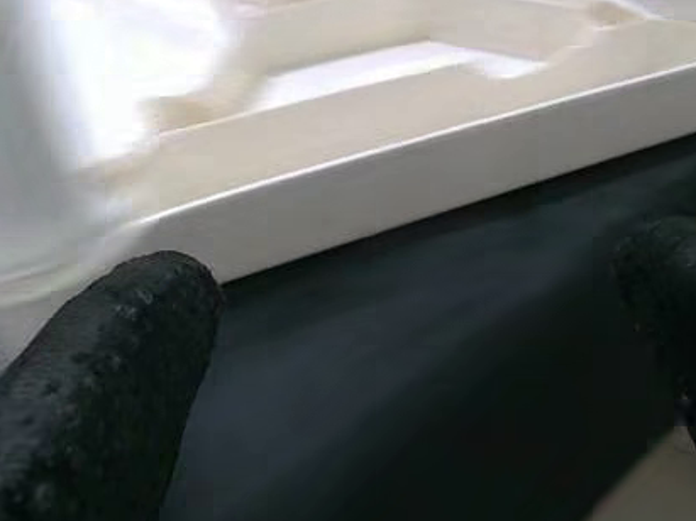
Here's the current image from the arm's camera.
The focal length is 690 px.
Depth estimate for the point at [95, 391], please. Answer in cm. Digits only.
6.8

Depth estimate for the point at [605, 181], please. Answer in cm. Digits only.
26.8

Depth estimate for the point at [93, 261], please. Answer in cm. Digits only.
19.7

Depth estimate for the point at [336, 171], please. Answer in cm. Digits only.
21.9

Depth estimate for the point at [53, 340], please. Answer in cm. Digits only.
7.2

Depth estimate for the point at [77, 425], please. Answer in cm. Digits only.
6.4

